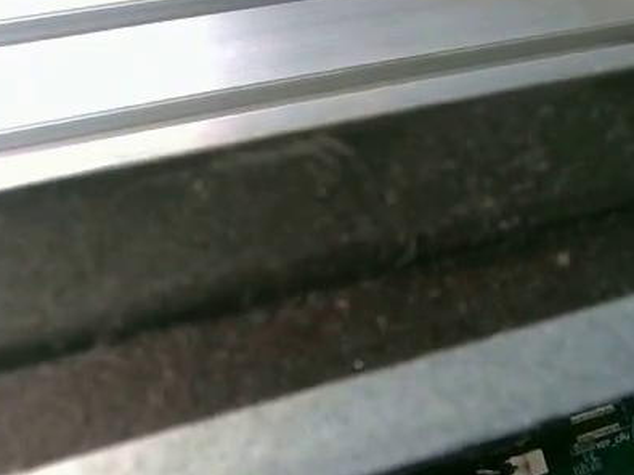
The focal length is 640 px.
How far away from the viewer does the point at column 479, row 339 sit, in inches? 1.3 in
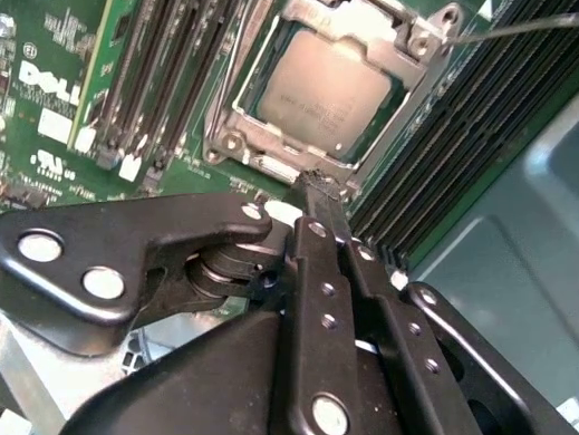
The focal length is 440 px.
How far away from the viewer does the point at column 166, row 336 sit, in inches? 11.1 in
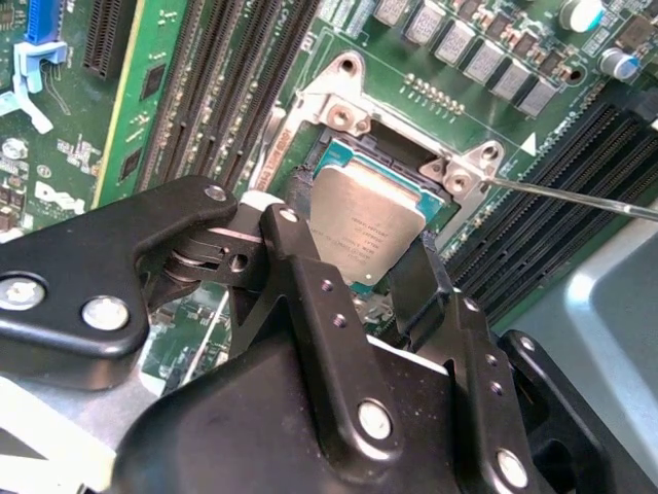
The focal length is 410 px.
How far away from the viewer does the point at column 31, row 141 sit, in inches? 5.7 in
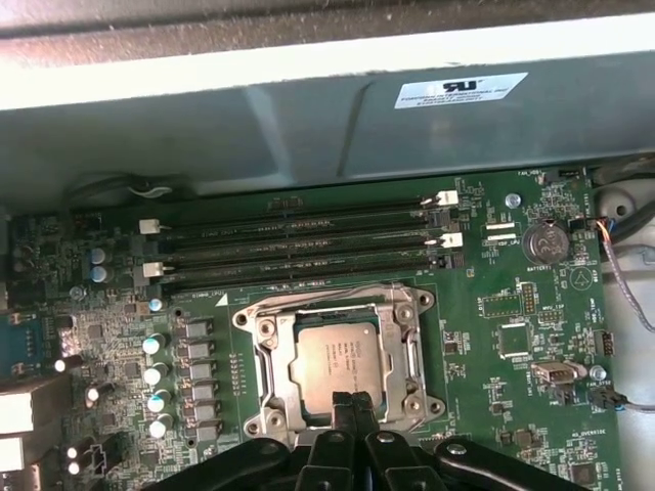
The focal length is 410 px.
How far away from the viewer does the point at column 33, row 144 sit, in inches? 4.8 in
